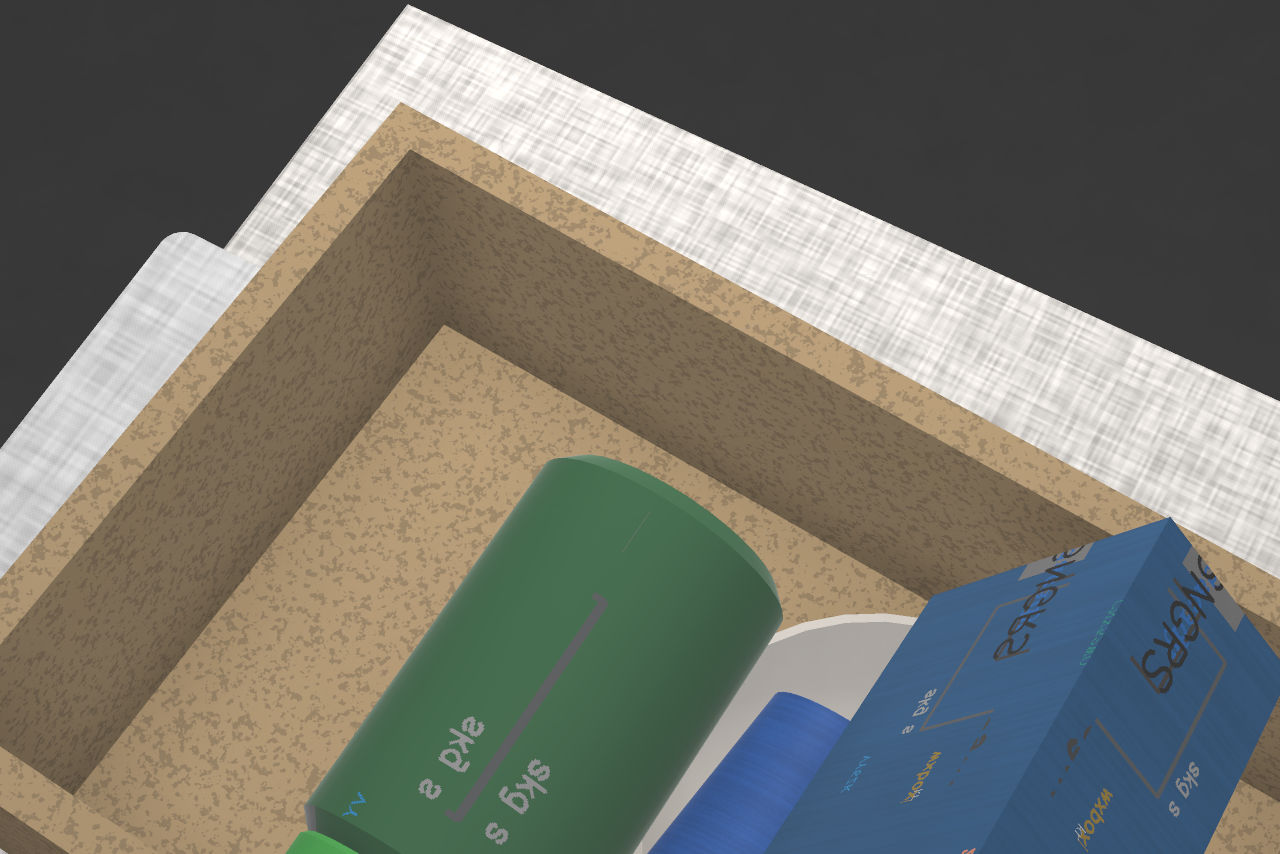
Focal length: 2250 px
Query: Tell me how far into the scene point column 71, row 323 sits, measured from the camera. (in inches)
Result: 75.5
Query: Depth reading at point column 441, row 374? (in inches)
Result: 33.0
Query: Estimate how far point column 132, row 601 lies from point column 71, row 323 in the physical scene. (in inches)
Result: 48.7
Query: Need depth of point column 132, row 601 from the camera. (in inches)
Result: 28.7
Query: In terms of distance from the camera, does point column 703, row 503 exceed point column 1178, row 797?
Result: yes
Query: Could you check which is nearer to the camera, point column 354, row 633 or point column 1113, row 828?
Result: point column 1113, row 828
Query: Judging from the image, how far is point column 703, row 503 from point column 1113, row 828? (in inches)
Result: 10.5
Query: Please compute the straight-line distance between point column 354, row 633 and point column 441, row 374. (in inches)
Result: 4.2
